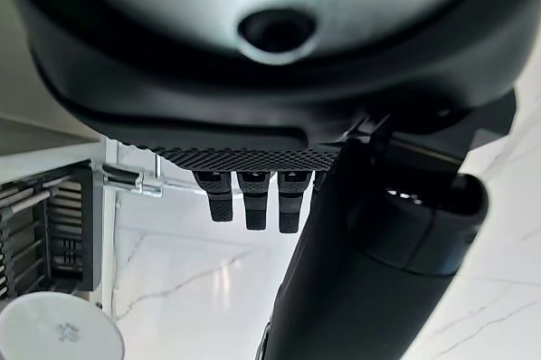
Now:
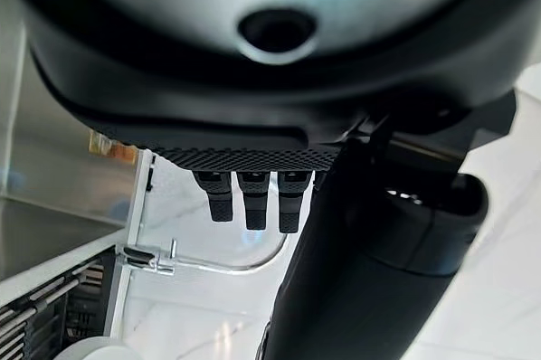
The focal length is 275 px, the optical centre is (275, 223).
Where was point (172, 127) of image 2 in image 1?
on the gripper
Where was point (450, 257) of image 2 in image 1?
on the gripper
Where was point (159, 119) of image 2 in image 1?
on the gripper
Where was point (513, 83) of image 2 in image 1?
on the gripper
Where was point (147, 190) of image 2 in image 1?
hidden
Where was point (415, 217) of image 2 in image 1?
on the gripper
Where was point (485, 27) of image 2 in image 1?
on the gripper
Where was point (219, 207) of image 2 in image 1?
on the gripper
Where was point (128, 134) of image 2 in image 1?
on the gripper
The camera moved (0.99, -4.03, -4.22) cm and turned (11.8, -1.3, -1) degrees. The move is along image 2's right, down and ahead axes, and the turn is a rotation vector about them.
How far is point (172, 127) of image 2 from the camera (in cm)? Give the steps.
In image 1: it moves with the camera, so can't triangulate
Depth ≈ 6.7 cm
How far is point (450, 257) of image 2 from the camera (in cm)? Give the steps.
In image 1: it moves with the camera, so can't triangulate
Depth ≈ 5.8 cm
